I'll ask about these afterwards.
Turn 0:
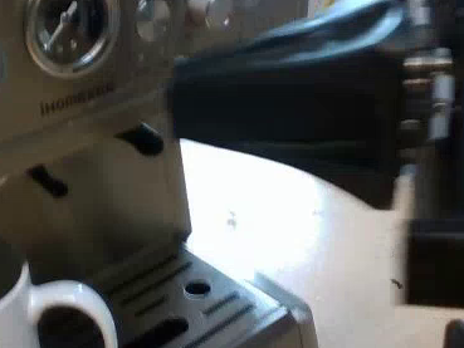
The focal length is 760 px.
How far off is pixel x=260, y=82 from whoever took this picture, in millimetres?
around 213mm

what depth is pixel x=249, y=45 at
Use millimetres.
around 227mm

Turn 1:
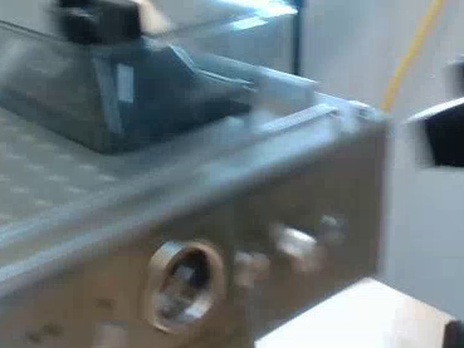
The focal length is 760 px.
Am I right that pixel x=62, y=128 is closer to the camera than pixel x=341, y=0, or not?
yes

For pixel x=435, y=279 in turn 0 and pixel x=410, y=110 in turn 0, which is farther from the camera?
pixel x=410, y=110 in turn 0

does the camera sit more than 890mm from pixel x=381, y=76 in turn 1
yes

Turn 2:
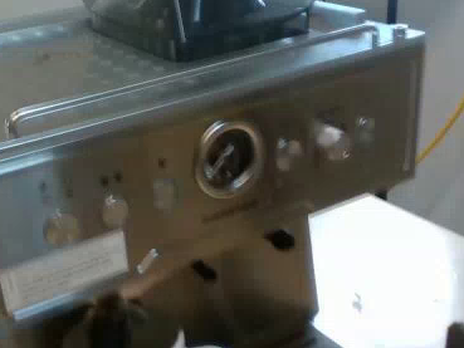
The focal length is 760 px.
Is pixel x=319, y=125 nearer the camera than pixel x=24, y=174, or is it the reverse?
pixel x=24, y=174

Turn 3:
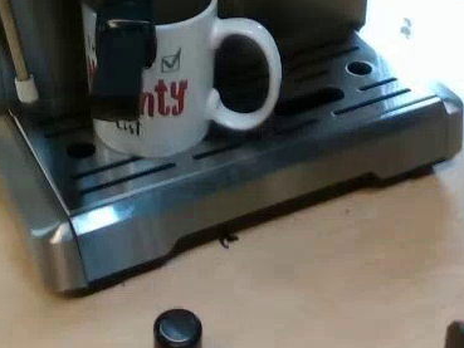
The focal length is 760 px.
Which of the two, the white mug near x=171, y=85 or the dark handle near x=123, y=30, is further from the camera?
the white mug

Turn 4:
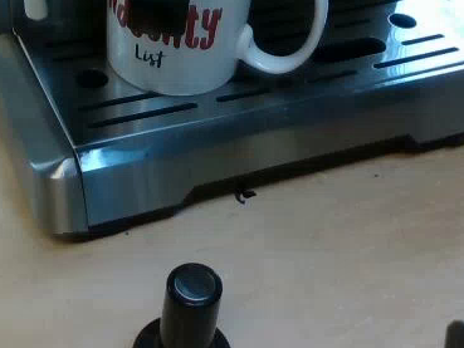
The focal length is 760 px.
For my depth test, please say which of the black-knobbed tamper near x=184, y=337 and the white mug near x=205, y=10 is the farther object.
the white mug

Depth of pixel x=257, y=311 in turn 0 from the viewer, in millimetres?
around 499mm

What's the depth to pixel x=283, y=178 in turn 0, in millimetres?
around 766mm

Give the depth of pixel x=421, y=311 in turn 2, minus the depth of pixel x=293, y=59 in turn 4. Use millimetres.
328mm

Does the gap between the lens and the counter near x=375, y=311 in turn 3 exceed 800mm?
no

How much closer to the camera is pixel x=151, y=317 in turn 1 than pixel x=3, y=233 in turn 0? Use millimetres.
118mm

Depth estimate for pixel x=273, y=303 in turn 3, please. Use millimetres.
around 476mm

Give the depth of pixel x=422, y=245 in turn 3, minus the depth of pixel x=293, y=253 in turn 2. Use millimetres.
-114mm

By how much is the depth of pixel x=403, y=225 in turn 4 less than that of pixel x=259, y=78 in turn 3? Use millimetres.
93mm

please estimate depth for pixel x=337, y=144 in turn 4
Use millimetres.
around 471mm

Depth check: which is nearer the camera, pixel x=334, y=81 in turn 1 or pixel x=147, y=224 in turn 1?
pixel x=147, y=224 in turn 1

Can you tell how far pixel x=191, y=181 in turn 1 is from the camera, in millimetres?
around 344mm

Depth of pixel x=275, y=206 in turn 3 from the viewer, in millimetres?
around 543mm

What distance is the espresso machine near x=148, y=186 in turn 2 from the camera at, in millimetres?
around 401mm

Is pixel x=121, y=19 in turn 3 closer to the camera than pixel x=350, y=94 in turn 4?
yes

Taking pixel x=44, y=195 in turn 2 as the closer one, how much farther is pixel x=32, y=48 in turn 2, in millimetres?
around 151mm

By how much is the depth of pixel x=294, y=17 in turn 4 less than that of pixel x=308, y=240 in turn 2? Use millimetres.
129mm

